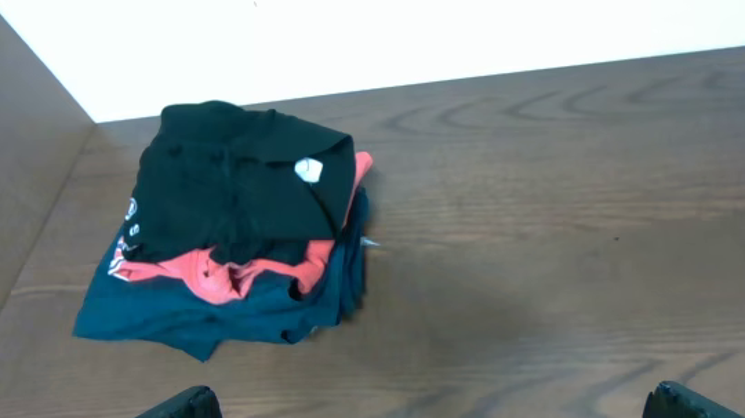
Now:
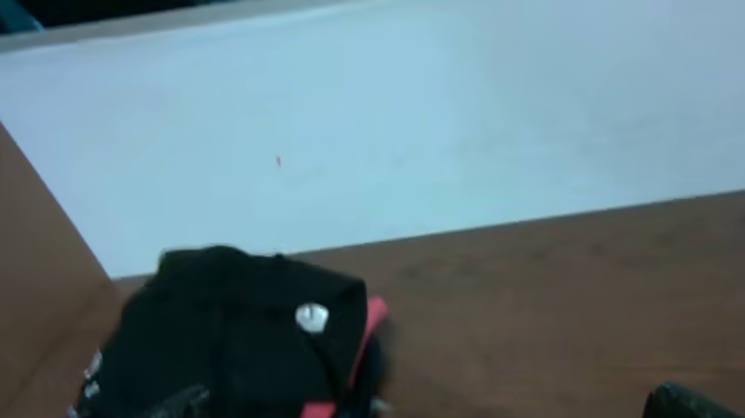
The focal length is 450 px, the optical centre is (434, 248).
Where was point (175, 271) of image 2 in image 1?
[180, 126]
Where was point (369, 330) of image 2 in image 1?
[357, 180]
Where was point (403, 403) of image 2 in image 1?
[387, 241]
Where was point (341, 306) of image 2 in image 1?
[332, 159]
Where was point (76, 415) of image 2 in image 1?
[127, 248]
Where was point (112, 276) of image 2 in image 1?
[97, 122]
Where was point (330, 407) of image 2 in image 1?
[330, 243]
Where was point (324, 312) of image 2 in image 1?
[319, 164]
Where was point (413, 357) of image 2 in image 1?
[395, 203]
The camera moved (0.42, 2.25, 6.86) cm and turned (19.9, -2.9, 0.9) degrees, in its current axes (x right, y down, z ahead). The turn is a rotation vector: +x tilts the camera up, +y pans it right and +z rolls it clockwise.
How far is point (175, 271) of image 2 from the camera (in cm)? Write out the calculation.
Same point in image 1: (180, 126)
Lens distortion: small
With the camera's turn undone = (180, 126) rotated by (-19.9, 2.9, -0.9) degrees = (216, 290)
Parallax in x = 216 - 175 = 41 px
Pixels from centre = 216 - 434 = -218 px
Depth = (focal length * move right - pixels from centre * move ahead) / parallax = (450 * 0.42 - (-218) * 6.86) / 41 = (189 - (-1495.48)) / 41 = 1684.48 / 41 = 41.1 cm
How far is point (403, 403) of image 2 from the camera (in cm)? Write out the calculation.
Same point in image 1: (387, 241)
Lens distortion: small
With the camera's turn undone = (387, 241) rotated by (-19.9, 2.9, -0.9) degrees = (409, 403)
Parallax in x = 409 - 403 = 6 px, too small to triangulate
Depth by eye ~ 49.8 cm
